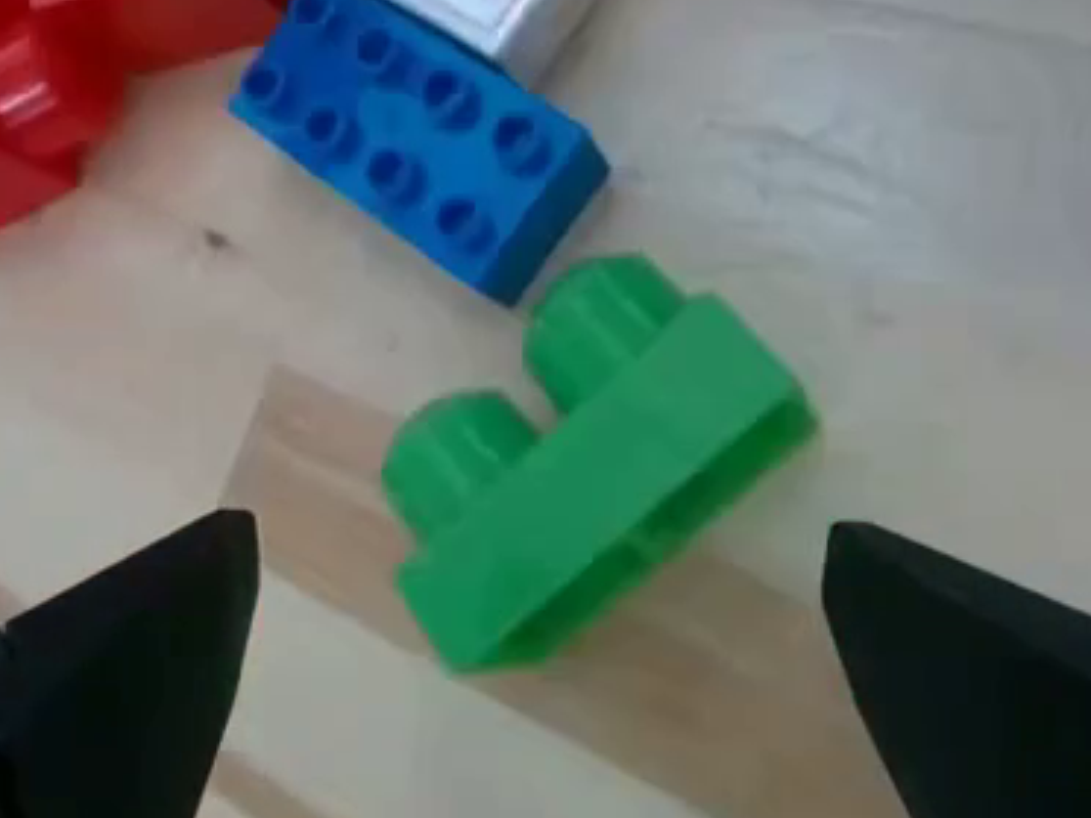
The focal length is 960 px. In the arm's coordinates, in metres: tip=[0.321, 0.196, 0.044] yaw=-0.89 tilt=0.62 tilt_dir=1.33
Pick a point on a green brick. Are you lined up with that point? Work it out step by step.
Green brick: pixel (599, 461)
Spot straight below the gripper: (602, 547)
Offset right in the image: about -0.001 m
Offset up in the image: about 0.012 m
Image right, in the arm's axes = (cos(yaw), sin(yaw)) = (cos(-0.89), sin(-0.89)) = (0.629, -0.777)
Image up, in the arm's axes = (-sin(yaw), cos(yaw)) = (0.777, 0.629)
Move = offset right * image right + offset up * image up = -0.001 * (0.629, -0.777) + 0.012 * (0.777, 0.629) = (0.009, 0.008) m
New position = tip + move = (0.321, 0.196) + (0.009, 0.008) = (0.330, 0.204) m
Length of the move = sqrt(0.009^2 + 0.008^2) = 0.012 m
Lined up (within 0.02 m)? 0.012 < 0.02, so yes
